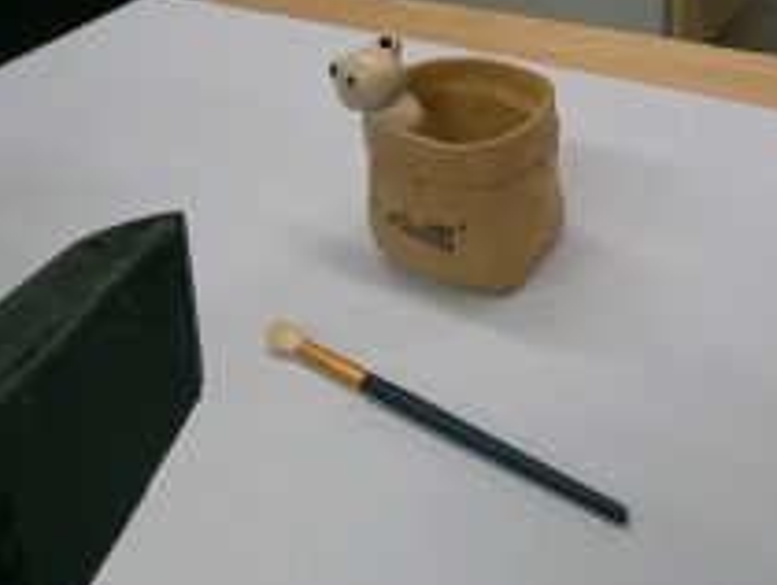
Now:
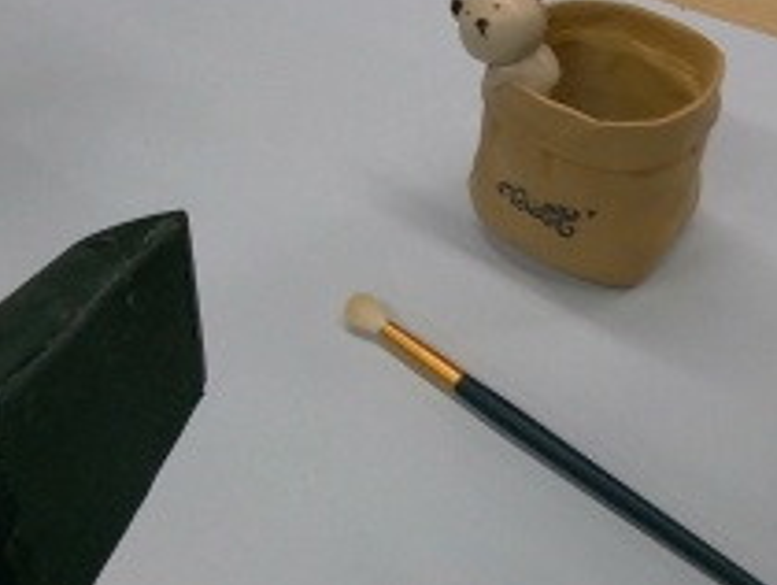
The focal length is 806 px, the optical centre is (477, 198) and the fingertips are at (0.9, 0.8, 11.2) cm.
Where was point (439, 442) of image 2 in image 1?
[350, 431]
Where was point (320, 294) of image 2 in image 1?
[245, 327]
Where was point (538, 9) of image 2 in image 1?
[395, 63]
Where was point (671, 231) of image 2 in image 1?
[538, 239]
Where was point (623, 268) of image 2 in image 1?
[498, 274]
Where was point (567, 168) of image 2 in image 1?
[436, 190]
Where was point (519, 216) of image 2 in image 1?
[408, 240]
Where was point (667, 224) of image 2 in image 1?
[531, 231]
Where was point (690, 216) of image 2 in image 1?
[558, 228]
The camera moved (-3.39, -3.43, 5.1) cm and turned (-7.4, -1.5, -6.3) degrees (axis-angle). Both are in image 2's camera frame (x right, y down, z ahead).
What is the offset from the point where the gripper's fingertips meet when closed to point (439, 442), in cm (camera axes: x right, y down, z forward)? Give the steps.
Same point in image 1: (350, 431)
Lens distortion: small
With the camera's turn undone = (350, 431) rotated by (7.4, 1.5, 6.3) degrees = (356, 308)
Shift in y = 308 - 442 = -134 px
Pixels from centre = 308 - 198 = 110 px
Depth = (focal length * move down - pixels from centre * move ahead) / shift = (806 * (-3.43) - 110 * 5.1) / (-134) = (-2764.58 - 561) / (-134) = -3325.58 / (-134) = 24.8 cm
Right of the camera = (x - centre x) * depth / focal length = (439 - 477) * 24.8 / 806 = -1.2 cm
Down from the camera = (y - centre y) * depth / focal length = (442 - 198) * 24.8 / 806 = 7.5 cm
From the fingertips = (right, down, depth) - fingertips = (-1.2, 7.5, 24.8) - (0.9, 0.8, 11.2) = (-2.1, 6.7, 13.6) cm
Between the fingers? no
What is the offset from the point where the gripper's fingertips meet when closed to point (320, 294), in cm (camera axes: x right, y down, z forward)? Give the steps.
Same point in image 1: (245, 327)
Lens distortion: small
With the camera's turn undone = (245, 327) rotated by (7.4, 1.5, 6.3) degrees = (263, 197)
Shift in y = 197 - 294 = -97 px
Pixels from centre = 197 - 198 = -1 px
Depth = (focal length * move down - pixels from centre * move ahead) / shift = (806 * (-3.43) - (-1) * 5.1) / (-97) = (-2764.58 - (-5.1)) / (-97) = -2759.48 / (-97) = 28.4 cm
Right of the camera = (x - centre x) * depth / focal length = (320 - 477) * 28.4 / 806 = -5.5 cm
Down from the camera = (y - centre y) * depth / focal length = (294 - 198) * 28.4 / 806 = 3.4 cm
From the fingertips = (right, down, depth) - fingertips = (-5.5, 3.4, 28.4) - (0.9, 0.8, 11.2) = (-6.4, 2.6, 17.2) cm
Between the fingers? no
